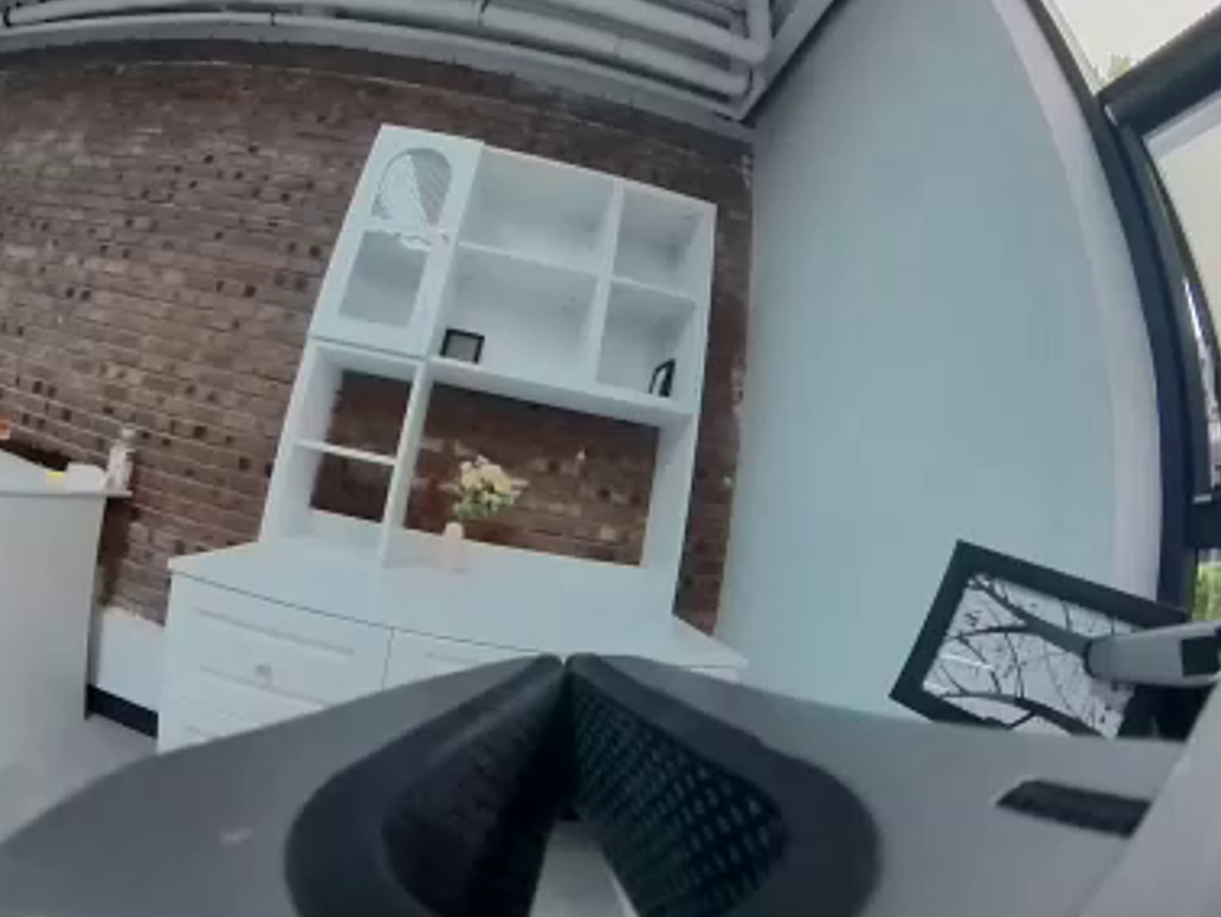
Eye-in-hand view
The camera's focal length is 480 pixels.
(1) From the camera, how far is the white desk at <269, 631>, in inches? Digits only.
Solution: 26.1
